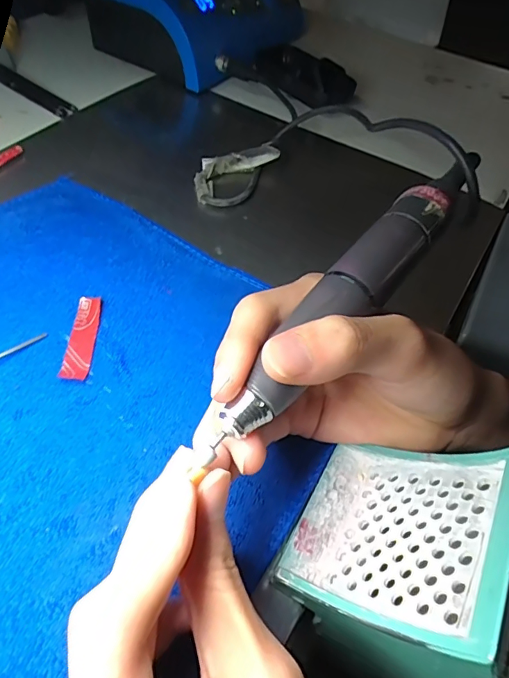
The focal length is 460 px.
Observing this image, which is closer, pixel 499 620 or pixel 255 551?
pixel 499 620

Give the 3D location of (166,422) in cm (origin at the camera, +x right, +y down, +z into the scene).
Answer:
(-4.5, 4.2, 23.4)

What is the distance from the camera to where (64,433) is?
8.78 inches

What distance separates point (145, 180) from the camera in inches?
13.75

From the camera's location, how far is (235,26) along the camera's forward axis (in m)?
0.443

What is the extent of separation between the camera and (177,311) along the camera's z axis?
0.902ft

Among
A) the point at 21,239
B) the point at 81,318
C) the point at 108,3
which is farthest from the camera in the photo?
the point at 108,3

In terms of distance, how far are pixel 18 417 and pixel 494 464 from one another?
215 mm

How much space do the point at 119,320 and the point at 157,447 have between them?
82mm

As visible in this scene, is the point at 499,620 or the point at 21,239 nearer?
the point at 499,620

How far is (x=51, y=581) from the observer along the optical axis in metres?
0.188

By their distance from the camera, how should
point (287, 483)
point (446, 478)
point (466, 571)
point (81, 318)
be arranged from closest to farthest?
point (466, 571) < point (446, 478) < point (287, 483) < point (81, 318)

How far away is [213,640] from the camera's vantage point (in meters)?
0.140

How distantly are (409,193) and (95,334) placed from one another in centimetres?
18.1

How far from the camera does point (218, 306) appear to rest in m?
0.280

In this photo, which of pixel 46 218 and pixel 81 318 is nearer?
pixel 81 318

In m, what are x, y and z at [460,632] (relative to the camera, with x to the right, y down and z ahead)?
(0.065, 0.092, 0.151)

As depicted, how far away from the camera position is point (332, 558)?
20.1cm

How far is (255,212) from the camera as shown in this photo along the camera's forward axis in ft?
1.109

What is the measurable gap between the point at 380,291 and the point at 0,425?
18.9 centimetres

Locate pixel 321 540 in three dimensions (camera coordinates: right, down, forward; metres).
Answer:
(0.029, 0.087, 0.205)

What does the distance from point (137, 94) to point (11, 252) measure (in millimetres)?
228

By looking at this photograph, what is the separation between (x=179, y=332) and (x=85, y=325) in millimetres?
54
